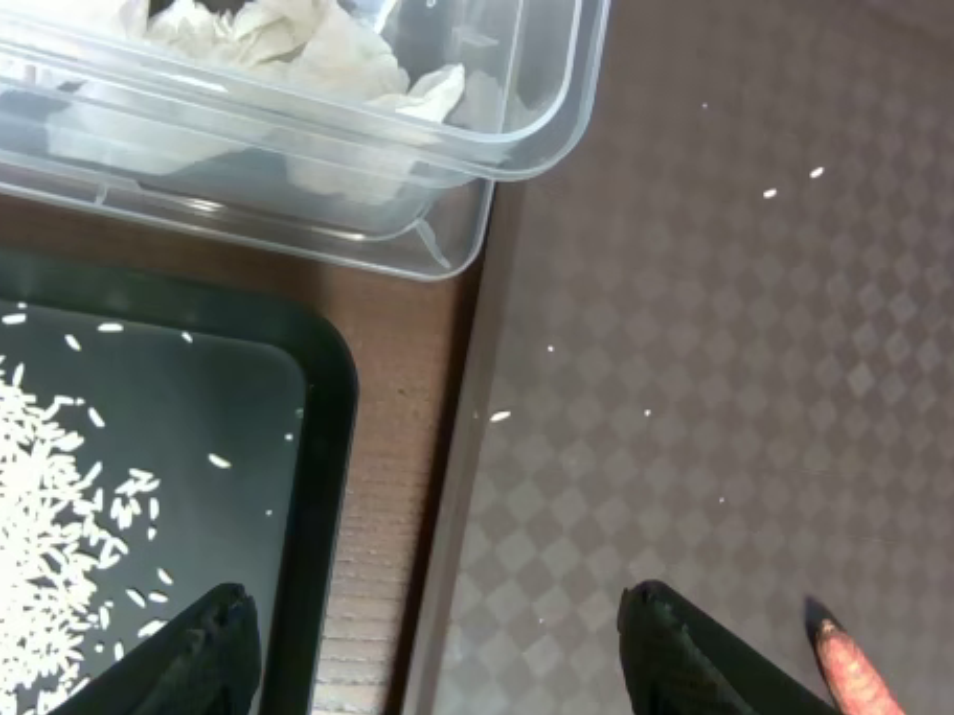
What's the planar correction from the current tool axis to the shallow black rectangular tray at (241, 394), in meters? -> The sideways and vertical offset from the gripper's axis to the shallow black rectangular tray at (241, 394) is 0.061 m to the left and 0.028 m down.
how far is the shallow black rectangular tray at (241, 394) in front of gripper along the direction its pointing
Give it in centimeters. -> The shallow black rectangular tray at (241, 394) is 12.1 cm ahead.
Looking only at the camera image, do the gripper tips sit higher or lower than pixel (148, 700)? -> In the camera image, the gripper tips appear higher than pixel (148, 700).
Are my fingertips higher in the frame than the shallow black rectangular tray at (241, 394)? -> No.
